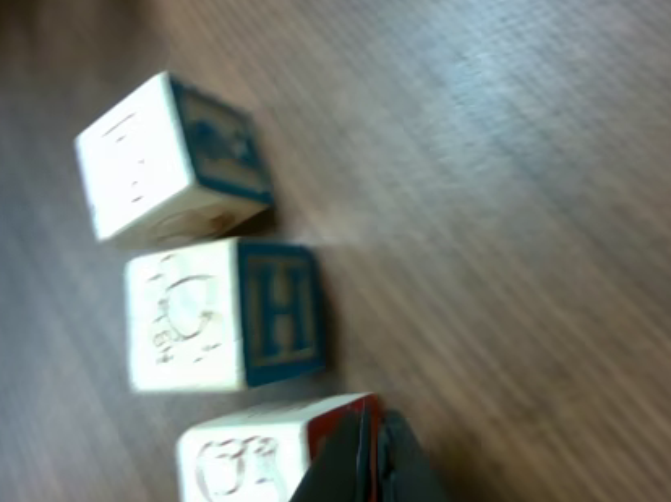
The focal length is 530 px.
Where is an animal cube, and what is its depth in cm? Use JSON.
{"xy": [174, 172], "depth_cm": 11.1}
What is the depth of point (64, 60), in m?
0.181
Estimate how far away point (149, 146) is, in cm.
11.5
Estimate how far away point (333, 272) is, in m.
0.126
